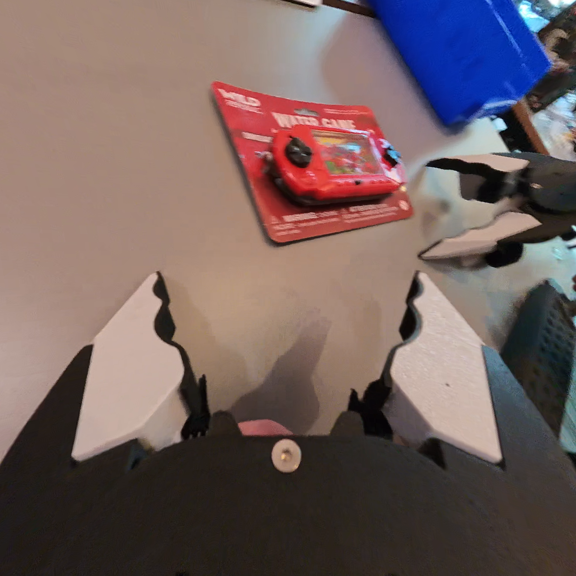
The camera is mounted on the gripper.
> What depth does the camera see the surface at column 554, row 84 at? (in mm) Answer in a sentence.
The z-distance from the camera to the surface at column 554, row 84 is 1122 mm.
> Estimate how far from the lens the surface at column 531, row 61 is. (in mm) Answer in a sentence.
The depth at the surface at column 531, row 61 is 422 mm.
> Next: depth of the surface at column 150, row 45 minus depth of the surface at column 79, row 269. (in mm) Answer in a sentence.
Relative to the surface at column 79, row 269, the surface at column 150, row 45 is further back by 57 mm.
